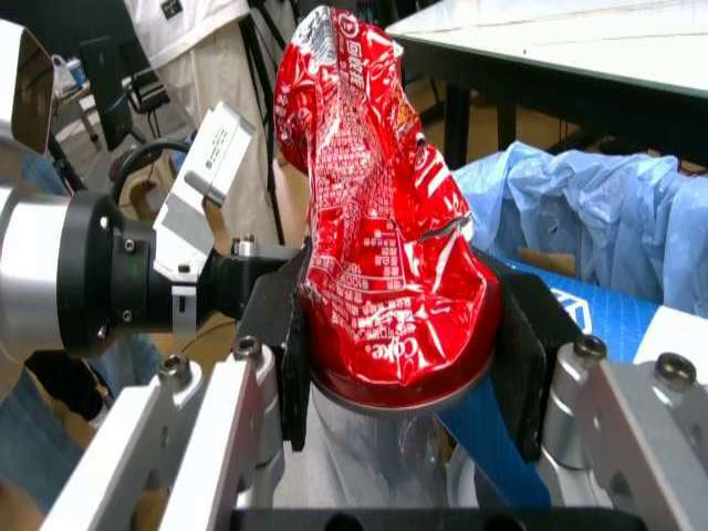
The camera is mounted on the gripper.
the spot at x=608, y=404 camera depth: 0.073 m.
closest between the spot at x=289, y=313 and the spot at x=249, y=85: The spot at x=289, y=313.
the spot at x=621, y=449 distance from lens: 0.069 m.
